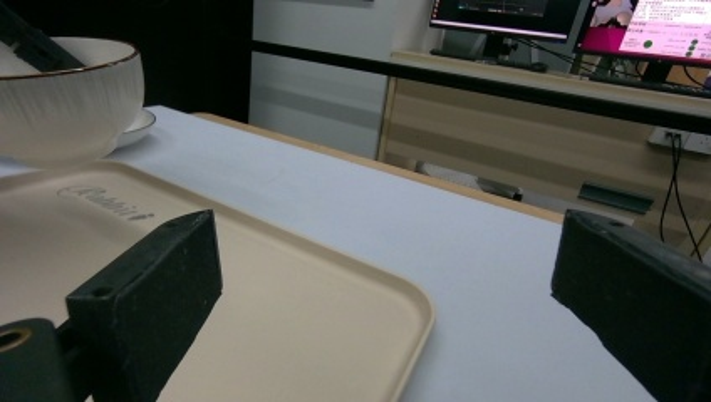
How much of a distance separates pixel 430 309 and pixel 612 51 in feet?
5.301

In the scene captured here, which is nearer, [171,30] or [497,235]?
[497,235]

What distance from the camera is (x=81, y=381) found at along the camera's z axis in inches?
2.18

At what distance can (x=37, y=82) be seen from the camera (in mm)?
190

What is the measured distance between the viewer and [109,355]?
2.22 inches

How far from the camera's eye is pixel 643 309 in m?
0.069

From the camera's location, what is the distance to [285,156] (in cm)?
50.2

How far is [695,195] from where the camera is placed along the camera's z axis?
43.66 inches

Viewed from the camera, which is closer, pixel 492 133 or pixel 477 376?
pixel 477 376

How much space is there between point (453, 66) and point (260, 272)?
1.216 m

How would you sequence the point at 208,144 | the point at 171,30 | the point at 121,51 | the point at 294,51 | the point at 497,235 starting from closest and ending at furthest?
1. the point at 121,51
2. the point at 497,235
3. the point at 208,144
4. the point at 171,30
5. the point at 294,51

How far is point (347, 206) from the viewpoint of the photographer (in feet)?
1.258

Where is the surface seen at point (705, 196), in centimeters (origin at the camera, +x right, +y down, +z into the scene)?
(106.3, -1.1, 110.0)

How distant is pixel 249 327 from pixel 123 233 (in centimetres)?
14.5

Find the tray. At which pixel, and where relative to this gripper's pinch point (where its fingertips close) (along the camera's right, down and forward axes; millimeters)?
(277, 277), offset (-64, 48, 146)

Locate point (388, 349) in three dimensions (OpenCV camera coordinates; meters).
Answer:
(0.019, 0.087, 0.212)

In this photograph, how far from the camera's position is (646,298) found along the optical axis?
6.8 centimetres

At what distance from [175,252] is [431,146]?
1417 mm
